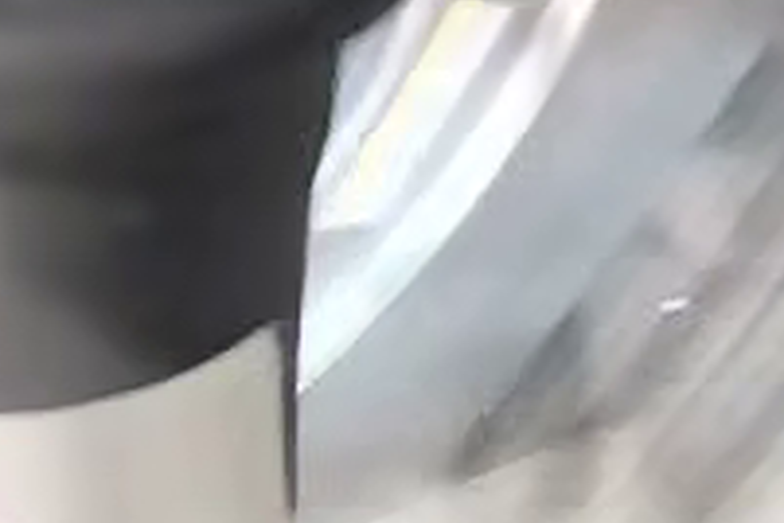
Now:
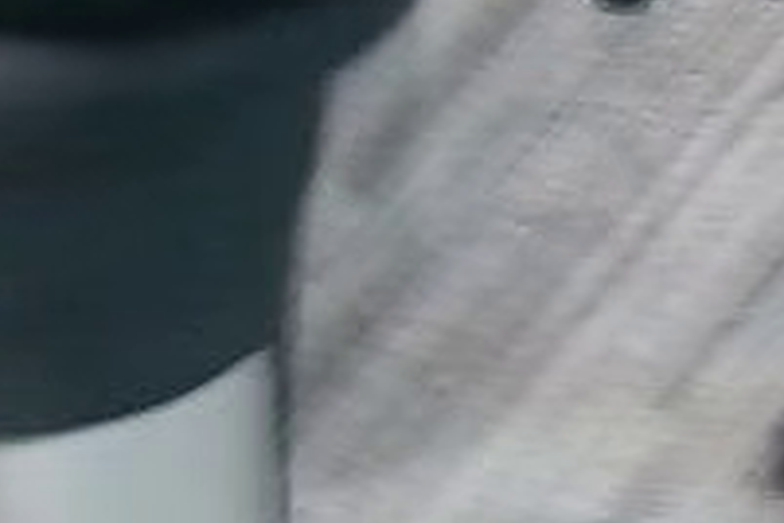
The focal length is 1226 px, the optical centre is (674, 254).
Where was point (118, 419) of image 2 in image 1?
on the gripper
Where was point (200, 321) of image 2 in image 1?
on the gripper
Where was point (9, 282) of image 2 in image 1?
on the gripper
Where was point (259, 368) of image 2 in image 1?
on the gripper
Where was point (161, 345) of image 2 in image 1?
on the gripper
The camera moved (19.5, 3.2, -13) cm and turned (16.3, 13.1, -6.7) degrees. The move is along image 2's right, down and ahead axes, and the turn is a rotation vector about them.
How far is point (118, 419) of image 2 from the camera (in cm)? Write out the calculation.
In image 1: it moves with the camera, so can't triangulate
Estimated depth ≈ 6.8 cm
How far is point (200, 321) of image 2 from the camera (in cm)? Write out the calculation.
In image 1: it moves with the camera, so can't triangulate
Estimated depth ≈ 7.0 cm
